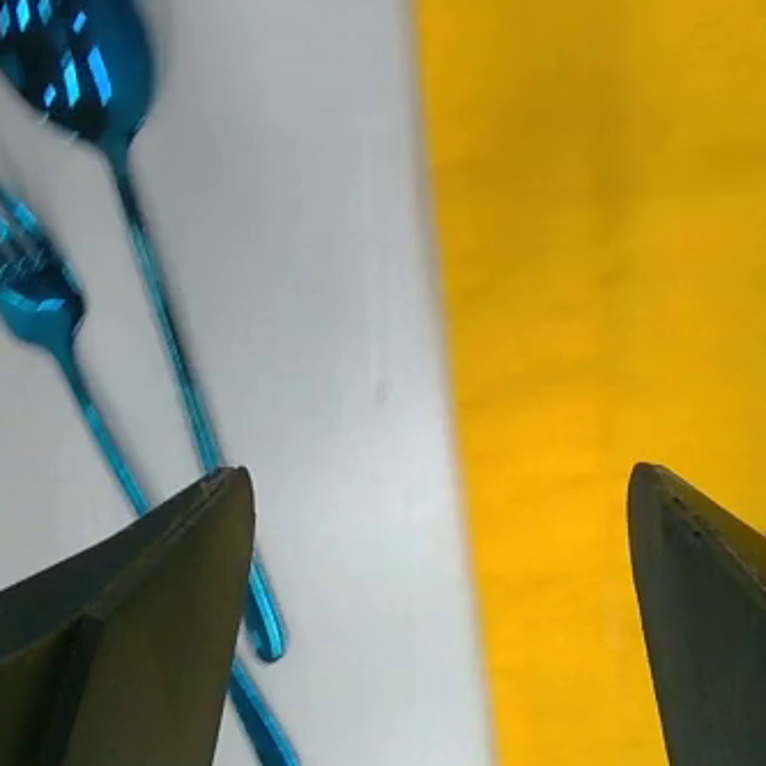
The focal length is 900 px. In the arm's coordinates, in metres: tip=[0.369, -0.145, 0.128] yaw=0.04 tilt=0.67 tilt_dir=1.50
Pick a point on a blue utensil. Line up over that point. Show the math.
Blue utensil: at (19, 267)
Spot straight below the gripper: (409, 362)
Offset right in the picture: about -0.105 m
Offset up in the picture: about 0.028 m
Picture right, in the arm's axes = (cos(yaw), sin(yaw)) = (cos(0.04), sin(0.04)) = (0.999, 0.040)
Picture up, in the arm's axes = (-sin(yaw), cos(yaw)) = (-0.040, 0.999)
Move = offset right * picture right + offset up * picture up = -0.105 * (0.999, 0.040) + 0.028 * (-0.040, 0.999) = (-0.106, 0.024) m
Goal = tip + move = (0.369, -0.145) + (-0.106, 0.024) = (0.263, -0.121) m
Distance to move = sqrt((-0.106)^2 + 0.024^2) = 0.109 m
Lined up to begin with (within 0.02 m)? 0.109 >= 0.02, so no
